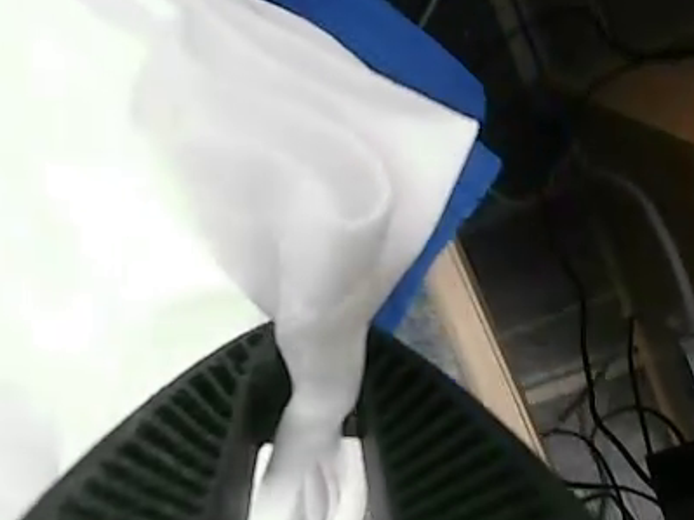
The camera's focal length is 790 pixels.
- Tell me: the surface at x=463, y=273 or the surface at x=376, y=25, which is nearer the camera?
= surface at x=376, y=25
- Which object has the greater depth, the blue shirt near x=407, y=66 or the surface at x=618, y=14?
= surface at x=618, y=14
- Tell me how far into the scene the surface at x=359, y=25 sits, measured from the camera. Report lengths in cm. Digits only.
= 19.2
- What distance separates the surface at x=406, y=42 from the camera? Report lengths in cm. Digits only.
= 19.3
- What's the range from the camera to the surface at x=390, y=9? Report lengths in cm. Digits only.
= 19.0
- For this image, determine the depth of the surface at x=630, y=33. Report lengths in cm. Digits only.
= 85.8
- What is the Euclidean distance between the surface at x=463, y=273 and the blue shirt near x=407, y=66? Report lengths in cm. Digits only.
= 6.2
